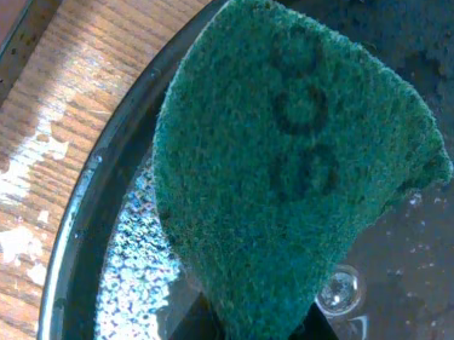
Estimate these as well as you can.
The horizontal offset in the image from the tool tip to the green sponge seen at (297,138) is 0.3in to the right.
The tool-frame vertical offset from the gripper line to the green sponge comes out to 1.7in up.
